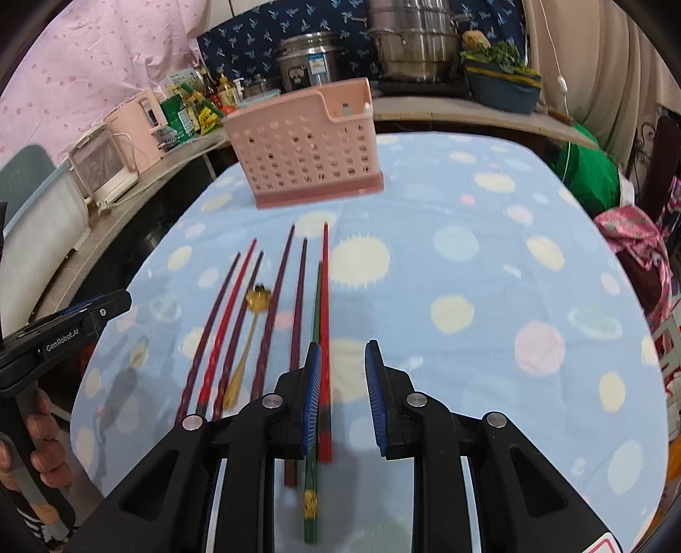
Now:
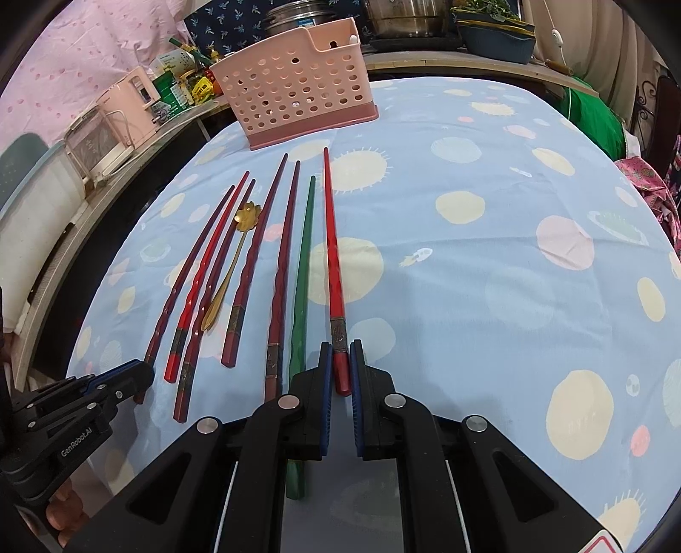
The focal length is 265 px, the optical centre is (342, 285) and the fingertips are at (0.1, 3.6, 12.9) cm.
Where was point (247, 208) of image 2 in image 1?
[258, 291]
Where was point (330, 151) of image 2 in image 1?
[335, 230]
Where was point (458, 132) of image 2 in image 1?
[460, 218]
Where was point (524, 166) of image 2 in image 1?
[516, 263]
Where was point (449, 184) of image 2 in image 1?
[445, 286]
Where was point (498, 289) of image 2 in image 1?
[473, 394]
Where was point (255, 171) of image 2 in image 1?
[263, 239]
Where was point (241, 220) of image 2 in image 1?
[252, 303]
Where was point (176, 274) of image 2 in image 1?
[194, 345]
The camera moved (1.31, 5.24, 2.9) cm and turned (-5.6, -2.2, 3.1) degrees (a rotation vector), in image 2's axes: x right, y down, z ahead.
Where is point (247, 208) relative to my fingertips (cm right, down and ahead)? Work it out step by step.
Same point in image 1: (258, 291)
Lens distortion: too large to triangulate
Estimated depth: about 20.9 cm
Right of the camera: about -8.1 cm
Down from the camera: about -6.6 cm
From the fingertips = (right, down, depth) - fingertips = (-8.1, -6.6, 20.9) - (0.1, 3.6, 12.9) = (-8.2, -10.2, 8.0) cm
Between the fingers? no
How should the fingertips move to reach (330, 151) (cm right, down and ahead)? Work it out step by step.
Same point in image 1: (335, 230)
Lens distortion: too large to triangulate
Estimated depth: about 24.9 cm
Right of the camera: about -1.2 cm
Down from the camera: about -13.9 cm
From the fingertips = (right, down, depth) - fingertips = (-1.2, -13.9, 24.9) - (0.1, 3.6, 12.9) = (-1.3, -17.5, 12.0) cm
Between the fingers? no
